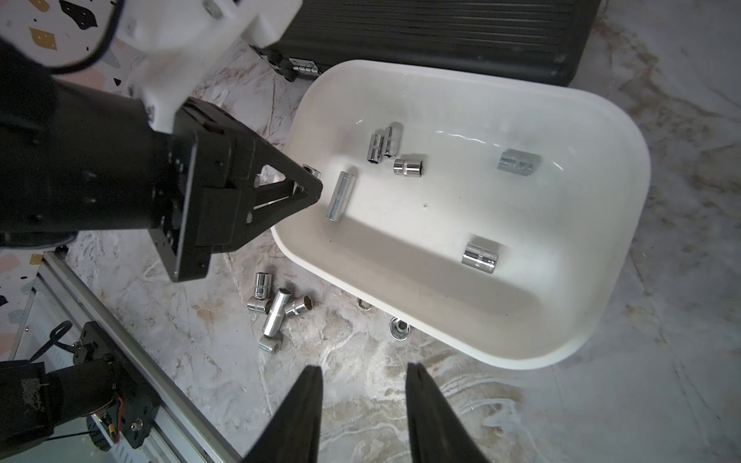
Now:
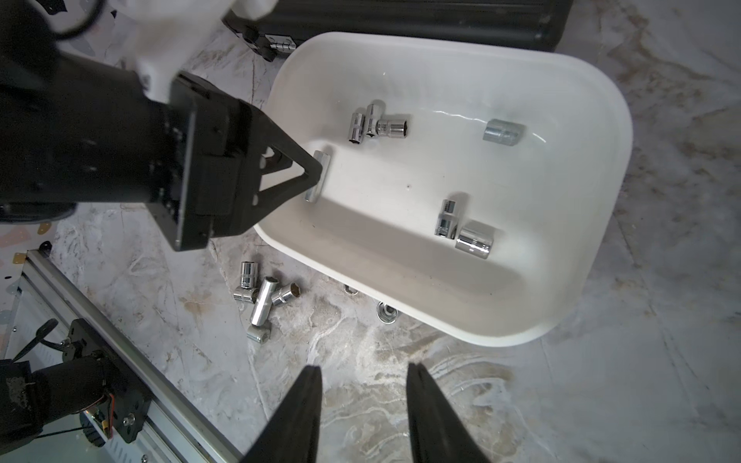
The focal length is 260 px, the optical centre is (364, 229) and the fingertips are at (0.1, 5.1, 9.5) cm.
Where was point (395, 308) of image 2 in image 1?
[407, 323]
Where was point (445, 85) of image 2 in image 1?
[463, 112]
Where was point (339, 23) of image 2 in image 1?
[362, 52]
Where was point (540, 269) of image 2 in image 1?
[555, 292]
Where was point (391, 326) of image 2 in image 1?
[403, 343]
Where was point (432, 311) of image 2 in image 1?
[445, 328]
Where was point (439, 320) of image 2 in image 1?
[452, 337]
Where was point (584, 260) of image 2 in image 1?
[600, 289]
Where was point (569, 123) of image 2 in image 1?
[585, 154]
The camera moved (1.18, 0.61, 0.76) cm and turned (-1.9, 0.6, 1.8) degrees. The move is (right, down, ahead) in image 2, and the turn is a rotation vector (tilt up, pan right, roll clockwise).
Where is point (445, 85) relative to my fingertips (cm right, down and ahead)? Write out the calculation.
Same point in image 1: (463, 112)
Lens distortion: small, but non-square pixels can throw off triangulation
Estimated depth ≈ 20.3 cm
Right of the camera ≈ 6.3 cm
Down from the camera ≈ -10.5 cm
From the fingertips = (right, down, depth) − fingertips = (6.3, -10.5, 20.3) − (0.1, 5.1, 9.5) = (6.2, -15.6, 10.8) cm
Is that point where the fingertips would close? no
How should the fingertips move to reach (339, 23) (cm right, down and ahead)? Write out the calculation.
Same point in image 1: (362, 52)
Lens distortion: small, but non-square pixels can throw off triangulation
Estimated depth ≈ 20.7 cm
Right of the camera ≈ -2.0 cm
Down from the camera ≈ -15.3 cm
From the fingertips = (right, down, depth) − fingertips = (-2.0, -15.3, 20.7) − (0.1, 5.1, 9.5) = (-2.1, -20.4, 11.2) cm
Is that point where the fingertips would close? no
